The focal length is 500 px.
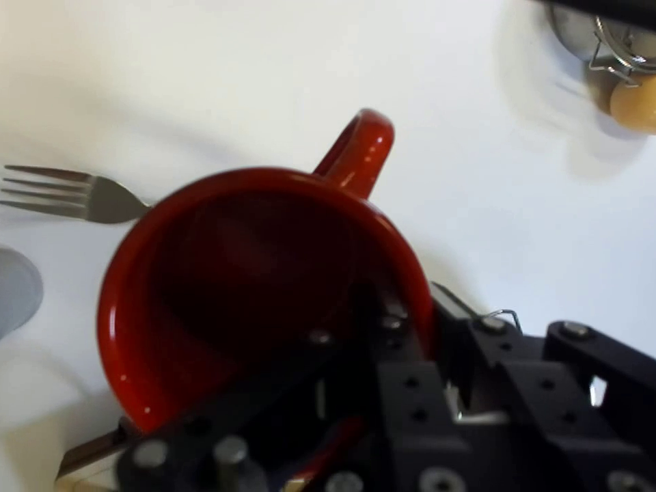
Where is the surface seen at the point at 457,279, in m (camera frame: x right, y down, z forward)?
(0.089, 0.023, 0.349)

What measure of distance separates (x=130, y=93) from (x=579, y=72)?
0.297m

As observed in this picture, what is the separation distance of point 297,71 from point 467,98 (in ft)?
0.377

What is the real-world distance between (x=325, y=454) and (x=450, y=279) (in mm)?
246

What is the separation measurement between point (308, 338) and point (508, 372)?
0.044 m

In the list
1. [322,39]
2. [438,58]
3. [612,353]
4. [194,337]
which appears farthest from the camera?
[438,58]

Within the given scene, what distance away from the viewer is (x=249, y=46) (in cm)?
28.5

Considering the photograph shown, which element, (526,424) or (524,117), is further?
(524,117)

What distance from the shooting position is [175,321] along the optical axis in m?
0.180

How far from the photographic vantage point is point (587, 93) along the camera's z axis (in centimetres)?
36.2

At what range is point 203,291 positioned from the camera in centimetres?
18.3

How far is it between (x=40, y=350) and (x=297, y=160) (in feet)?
0.598

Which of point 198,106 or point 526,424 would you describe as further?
point 198,106

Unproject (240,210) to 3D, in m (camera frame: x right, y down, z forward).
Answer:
(-0.031, -0.012, 0.176)

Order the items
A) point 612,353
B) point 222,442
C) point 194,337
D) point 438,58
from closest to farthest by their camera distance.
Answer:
1. point 222,442
2. point 612,353
3. point 194,337
4. point 438,58

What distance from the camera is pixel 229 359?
7.51 inches

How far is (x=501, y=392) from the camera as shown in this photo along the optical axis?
9.9 centimetres

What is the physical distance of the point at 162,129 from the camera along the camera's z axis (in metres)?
0.276

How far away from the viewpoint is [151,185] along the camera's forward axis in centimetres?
27.7

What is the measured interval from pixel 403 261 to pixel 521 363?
0.144ft

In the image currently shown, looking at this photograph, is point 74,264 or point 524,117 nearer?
point 74,264

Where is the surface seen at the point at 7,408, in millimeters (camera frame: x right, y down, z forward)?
(-180, 91, 273)

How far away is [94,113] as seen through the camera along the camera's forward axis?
0.866 feet
